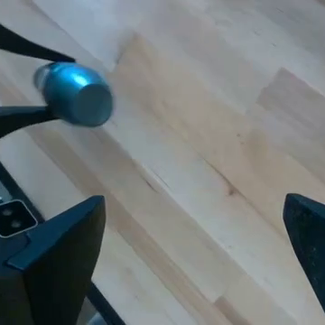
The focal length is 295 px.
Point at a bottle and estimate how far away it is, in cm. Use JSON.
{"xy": [74, 92], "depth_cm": 20.1}
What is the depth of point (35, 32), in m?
0.32
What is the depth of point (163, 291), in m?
0.27
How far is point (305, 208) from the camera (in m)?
0.09
